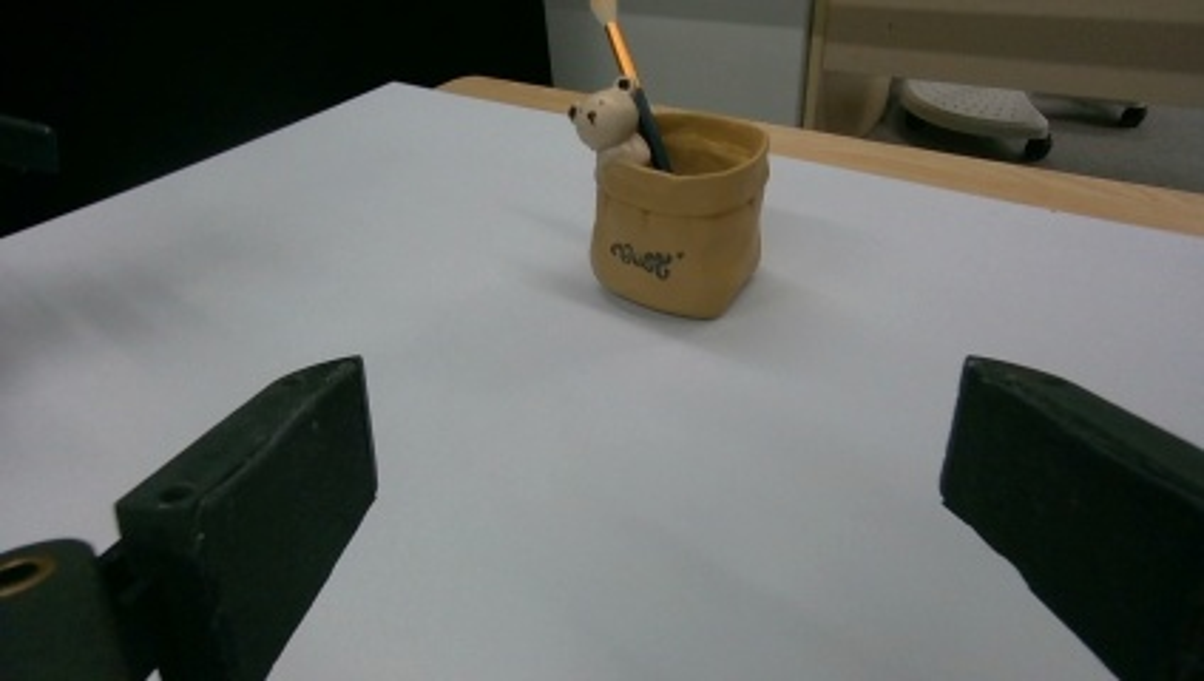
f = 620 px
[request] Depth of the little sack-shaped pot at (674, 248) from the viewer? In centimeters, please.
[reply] Approx. 27.4 cm
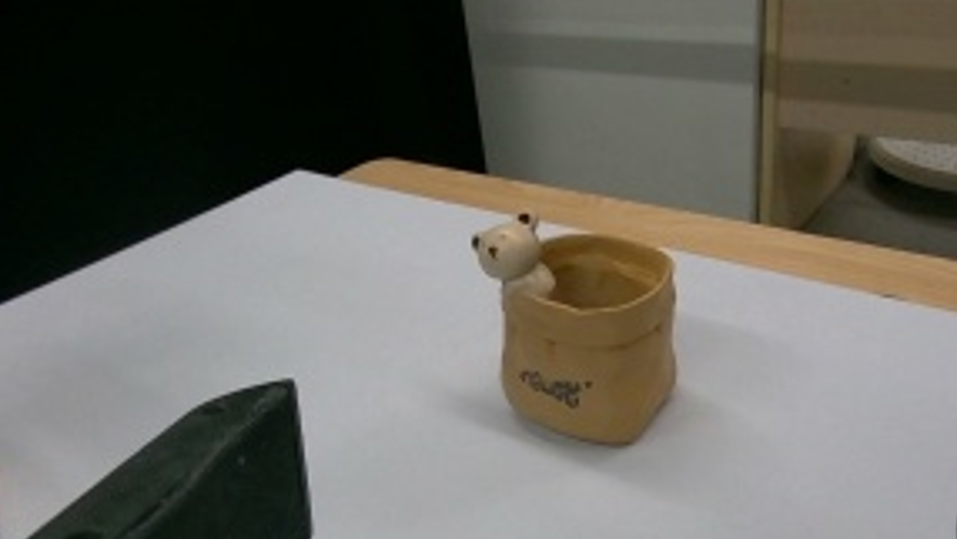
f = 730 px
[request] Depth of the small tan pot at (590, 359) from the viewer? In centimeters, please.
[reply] Approx. 31.1 cm
